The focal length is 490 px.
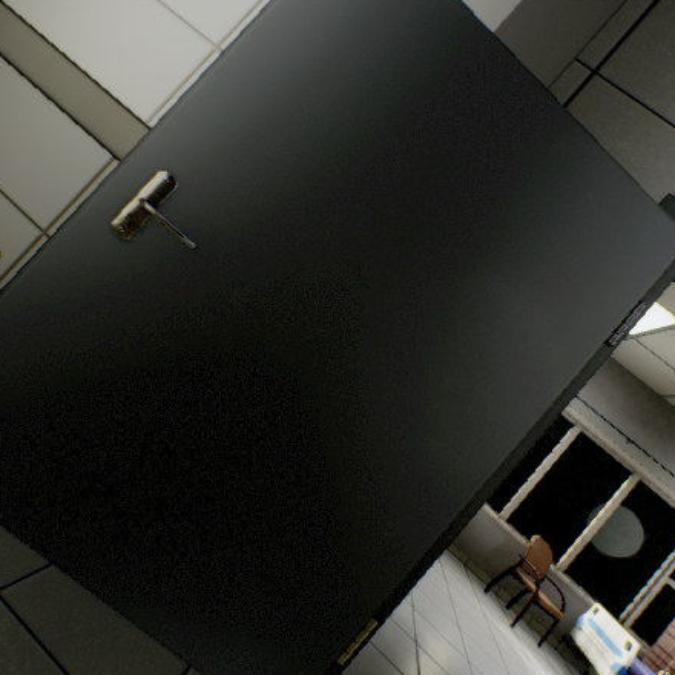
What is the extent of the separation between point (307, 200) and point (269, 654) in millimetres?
1372

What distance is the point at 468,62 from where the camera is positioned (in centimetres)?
145

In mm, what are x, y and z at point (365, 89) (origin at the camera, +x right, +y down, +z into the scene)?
(85, -734, 1427)

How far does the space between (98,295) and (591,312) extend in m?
1.49

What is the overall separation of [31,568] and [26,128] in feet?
5.44

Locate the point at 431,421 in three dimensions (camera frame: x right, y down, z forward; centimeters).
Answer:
(29, 26, 152)

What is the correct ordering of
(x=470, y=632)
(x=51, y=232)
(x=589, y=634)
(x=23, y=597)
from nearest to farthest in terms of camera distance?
(x=23, y=597)
(x=51, y=232)
(x=470, y=632)
(x=589, y=634)

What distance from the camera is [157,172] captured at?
1389mm

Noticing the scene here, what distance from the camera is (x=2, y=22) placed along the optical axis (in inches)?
79.4

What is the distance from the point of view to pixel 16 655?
1183 millimetres

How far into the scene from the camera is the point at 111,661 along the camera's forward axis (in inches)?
53.3

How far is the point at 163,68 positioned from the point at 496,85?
52.1 inches

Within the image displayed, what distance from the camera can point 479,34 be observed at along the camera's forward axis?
1.45 m

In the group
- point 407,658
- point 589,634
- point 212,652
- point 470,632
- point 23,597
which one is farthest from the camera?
point 589,634

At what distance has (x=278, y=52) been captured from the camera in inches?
55.0

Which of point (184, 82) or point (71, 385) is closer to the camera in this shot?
point (71, 385)

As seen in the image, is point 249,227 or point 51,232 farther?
point 51,232

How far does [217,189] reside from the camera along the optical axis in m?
1.41

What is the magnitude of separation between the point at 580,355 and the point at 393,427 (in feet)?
2.11

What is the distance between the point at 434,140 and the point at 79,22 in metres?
1.65

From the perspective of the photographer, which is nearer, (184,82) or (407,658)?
(184,82)

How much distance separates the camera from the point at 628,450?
6.23m

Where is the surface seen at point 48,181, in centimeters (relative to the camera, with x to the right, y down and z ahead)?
(-115, -62, 196)
